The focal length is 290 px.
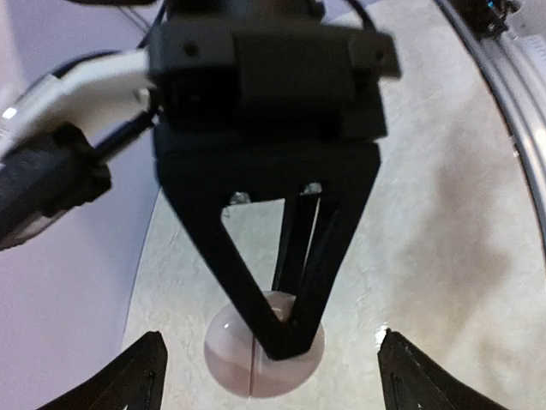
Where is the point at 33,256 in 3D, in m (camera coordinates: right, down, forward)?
(-0.452, 0.100, 0.419)

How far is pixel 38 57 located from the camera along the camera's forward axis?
44.7 centimetres

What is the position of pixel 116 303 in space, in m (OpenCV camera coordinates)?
(-0.340, 0.214, 0.548)

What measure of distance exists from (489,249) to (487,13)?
0.408 meters

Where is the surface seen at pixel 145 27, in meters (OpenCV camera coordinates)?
(-0.381, -0.530, 0.704)

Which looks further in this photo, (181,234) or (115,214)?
(115,214)

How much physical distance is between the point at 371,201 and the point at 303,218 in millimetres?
259

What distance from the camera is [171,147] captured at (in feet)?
0.220

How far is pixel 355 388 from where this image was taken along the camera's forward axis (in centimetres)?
26.7

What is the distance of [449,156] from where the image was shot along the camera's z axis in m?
0.317

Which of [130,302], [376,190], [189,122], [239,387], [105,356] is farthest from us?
[130,302]

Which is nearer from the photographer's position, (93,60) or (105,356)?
(93,60)

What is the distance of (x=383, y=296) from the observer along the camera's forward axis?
0.980ft

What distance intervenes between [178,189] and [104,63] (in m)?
0.045

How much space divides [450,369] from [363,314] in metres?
0.116

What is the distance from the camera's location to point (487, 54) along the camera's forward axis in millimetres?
330

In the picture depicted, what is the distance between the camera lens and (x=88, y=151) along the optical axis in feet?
0.268

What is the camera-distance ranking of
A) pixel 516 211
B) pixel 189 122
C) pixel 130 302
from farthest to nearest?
pixel 130 302, pixel 516 211, pixel 189 122

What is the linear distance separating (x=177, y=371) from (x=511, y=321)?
468 mm

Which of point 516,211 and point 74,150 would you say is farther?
point 516,211

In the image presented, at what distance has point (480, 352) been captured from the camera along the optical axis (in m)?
0.211

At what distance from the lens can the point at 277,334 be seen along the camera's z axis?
0.095 metres

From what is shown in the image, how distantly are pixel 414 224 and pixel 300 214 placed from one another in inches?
9.60
